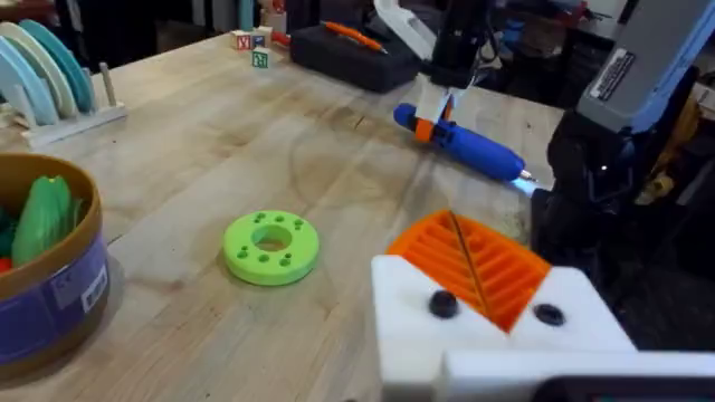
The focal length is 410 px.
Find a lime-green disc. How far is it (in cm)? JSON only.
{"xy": [272, 243], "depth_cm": 40.4}
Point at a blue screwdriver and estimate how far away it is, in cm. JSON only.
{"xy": [483, 154], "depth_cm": 57.9}
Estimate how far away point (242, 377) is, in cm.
29.0
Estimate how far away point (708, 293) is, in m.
1.552
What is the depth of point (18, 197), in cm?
31.0
